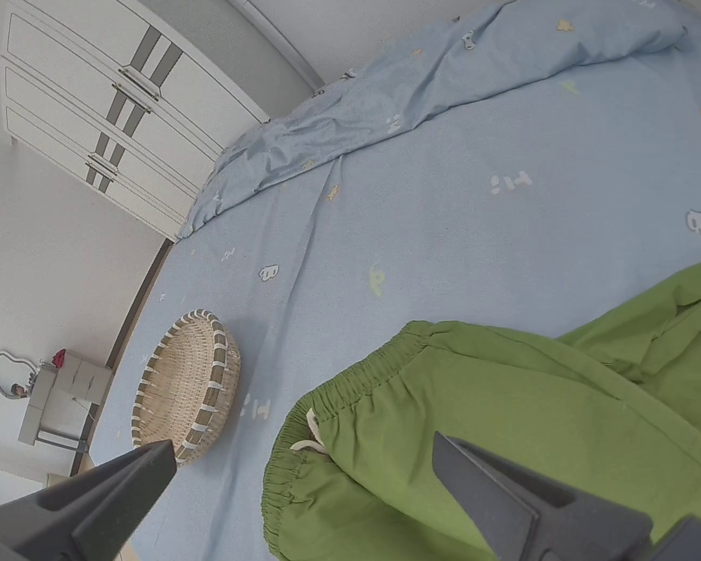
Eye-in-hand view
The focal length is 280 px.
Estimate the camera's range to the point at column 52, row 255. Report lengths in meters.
1.901 m.
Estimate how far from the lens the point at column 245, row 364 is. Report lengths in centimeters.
39.1 cm.
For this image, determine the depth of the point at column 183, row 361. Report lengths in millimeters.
475 mm.
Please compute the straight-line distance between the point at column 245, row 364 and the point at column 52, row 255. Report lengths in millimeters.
3350 mm.
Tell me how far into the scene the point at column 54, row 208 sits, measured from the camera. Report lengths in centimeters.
193.1 cm.
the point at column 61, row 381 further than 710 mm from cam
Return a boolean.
True
